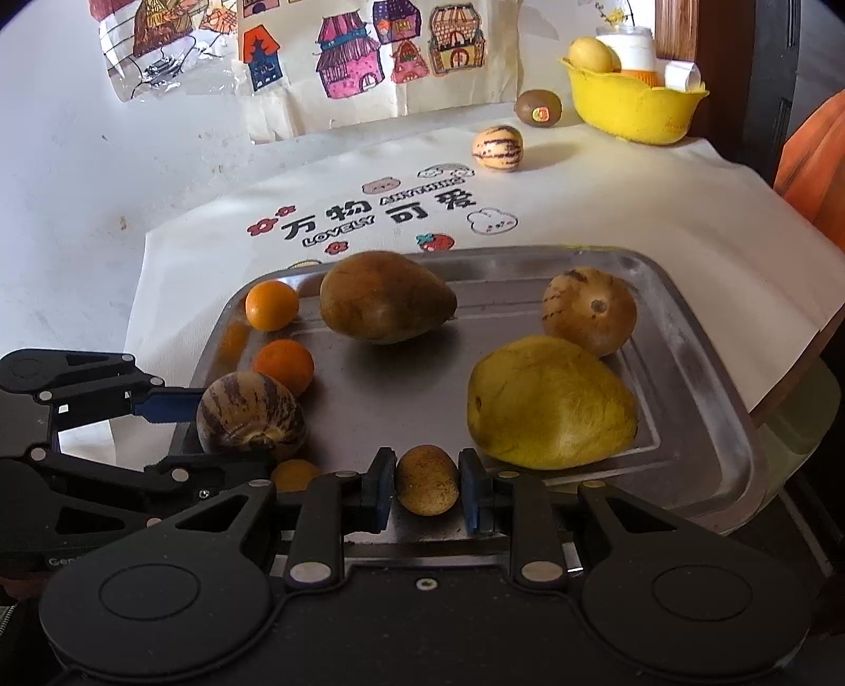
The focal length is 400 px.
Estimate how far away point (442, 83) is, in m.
0.41
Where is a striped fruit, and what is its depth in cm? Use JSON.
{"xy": [244, 410], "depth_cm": 15.9}
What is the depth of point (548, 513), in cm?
7.6
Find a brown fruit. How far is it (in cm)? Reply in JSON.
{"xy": [588, 306], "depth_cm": 18.2}
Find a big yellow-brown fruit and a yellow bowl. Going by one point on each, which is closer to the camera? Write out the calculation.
Big yellow-brown fruit: at (544, 403), depth ≈ 13.4 cm
Yellow bowl: at (614, 103), depth ≈ 36.6 cm
Compare the depths: 13.4 < 36.6
Closer: big yellow-brown fruit
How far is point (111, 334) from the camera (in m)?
0.46
